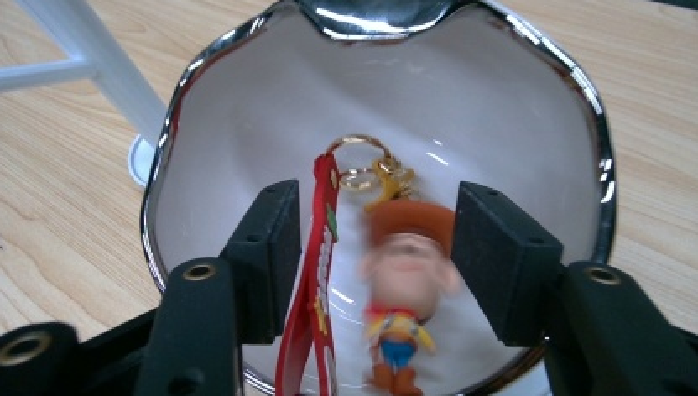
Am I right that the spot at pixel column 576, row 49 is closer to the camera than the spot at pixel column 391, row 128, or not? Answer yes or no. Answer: No
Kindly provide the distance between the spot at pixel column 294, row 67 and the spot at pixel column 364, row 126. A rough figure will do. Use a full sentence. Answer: Measured in 3D, the distance from the spot at pixel column 294, row 67 to the spot at pixel column 364, row 126 is 42 millimetres.
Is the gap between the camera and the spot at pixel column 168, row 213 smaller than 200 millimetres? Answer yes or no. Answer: Yes
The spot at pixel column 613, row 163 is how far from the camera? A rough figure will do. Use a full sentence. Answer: Measured from the camera, the spot at pixel column 613, row 163 is 92 millimetres away.
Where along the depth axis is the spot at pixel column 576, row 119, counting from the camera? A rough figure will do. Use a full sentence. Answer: The photo places the spot at pixel column 576, row 119 at a depth of 98 millimetres.
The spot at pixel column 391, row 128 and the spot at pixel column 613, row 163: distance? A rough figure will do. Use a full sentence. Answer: The Euclidean distance from the spot at pixel column 391, row 128 to the spot at pixel column 613, row 163 measures 87 millimetres.
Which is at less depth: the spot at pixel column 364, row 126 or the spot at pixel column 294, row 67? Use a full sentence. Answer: In the depth comparison of the spot at pixel column 364, row 126 and the spot at pixel column 294, row 67, the closer one is the spot at pixel column 294, row 67.
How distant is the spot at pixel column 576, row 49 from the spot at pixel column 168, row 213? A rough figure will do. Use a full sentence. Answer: As the crow flies, the spot at pixel column 168, row 213 to the spot at pixel column 576, row 49 is 259 millimetres.
